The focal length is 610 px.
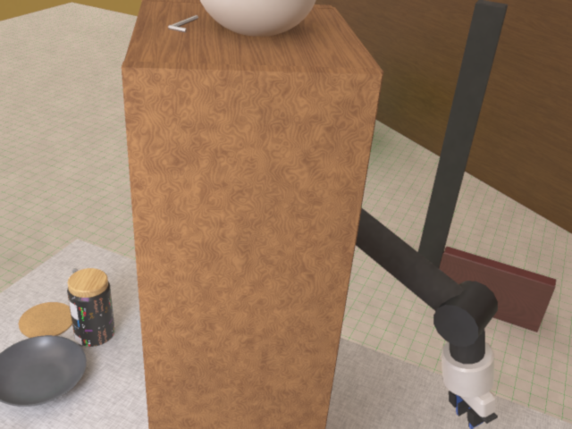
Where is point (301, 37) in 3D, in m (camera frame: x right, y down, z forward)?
(0.015, -0.173, 0.594)

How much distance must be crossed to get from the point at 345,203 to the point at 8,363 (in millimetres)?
740

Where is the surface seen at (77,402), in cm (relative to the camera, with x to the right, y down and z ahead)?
(-34.0, 30.7, 98.9)

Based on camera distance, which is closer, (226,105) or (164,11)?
(226,105)

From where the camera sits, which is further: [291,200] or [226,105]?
[291,200]

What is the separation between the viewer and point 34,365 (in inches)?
41.03

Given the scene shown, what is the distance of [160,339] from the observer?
25.56 inches

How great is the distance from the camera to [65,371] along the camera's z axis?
1037 mm

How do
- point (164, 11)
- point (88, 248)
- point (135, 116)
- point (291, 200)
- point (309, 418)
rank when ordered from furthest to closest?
point (88, 248)
point (309, 418)
point (164, 11)
point (291, 200)
point (135, 116)

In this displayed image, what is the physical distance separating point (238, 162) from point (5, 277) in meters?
2.427

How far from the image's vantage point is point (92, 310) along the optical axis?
104.4 centimetres

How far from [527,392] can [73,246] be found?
1788 millimetres

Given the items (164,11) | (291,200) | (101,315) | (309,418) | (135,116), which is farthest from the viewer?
(101,315)

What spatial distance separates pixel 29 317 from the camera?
1140mm

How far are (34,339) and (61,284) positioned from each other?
18.6 centimetres

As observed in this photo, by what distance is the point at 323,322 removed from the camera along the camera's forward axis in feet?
2.184

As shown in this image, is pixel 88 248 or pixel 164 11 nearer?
pixel 164 11

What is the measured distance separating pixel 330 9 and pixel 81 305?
0.652 metres

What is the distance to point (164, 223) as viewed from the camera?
0.572m

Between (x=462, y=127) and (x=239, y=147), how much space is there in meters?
2.008

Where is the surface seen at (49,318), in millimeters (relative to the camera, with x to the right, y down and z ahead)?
(-445, 196, 1142)

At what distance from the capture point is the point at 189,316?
637 millimetres

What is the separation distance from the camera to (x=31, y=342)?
1.061 metres
